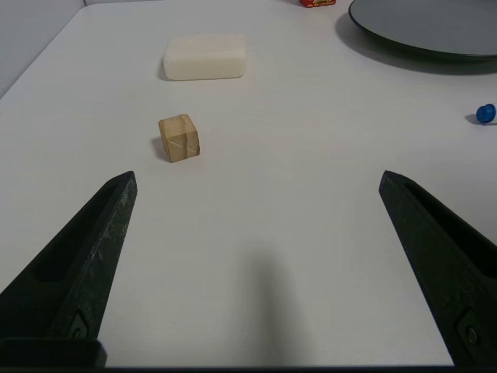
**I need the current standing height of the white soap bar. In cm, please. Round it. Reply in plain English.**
I'd say 3 centimetres.

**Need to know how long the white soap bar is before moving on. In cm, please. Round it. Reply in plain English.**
I'd put the white soap bar at 8 centimetres.

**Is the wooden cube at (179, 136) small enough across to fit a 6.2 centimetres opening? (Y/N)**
Y

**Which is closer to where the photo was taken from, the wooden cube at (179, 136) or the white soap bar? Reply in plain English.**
The wooden cube sits closer.

